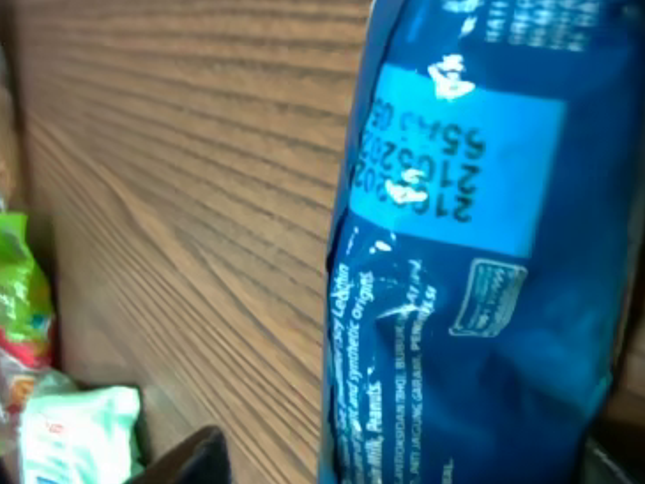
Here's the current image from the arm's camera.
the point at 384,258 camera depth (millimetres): 70
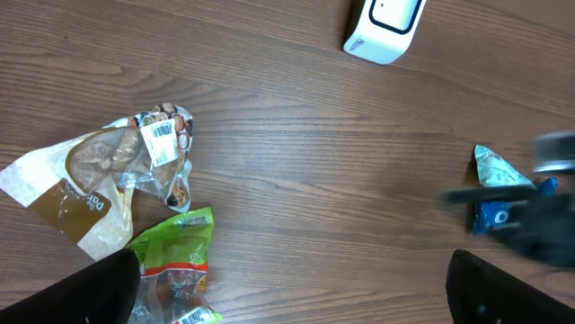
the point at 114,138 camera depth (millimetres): 334
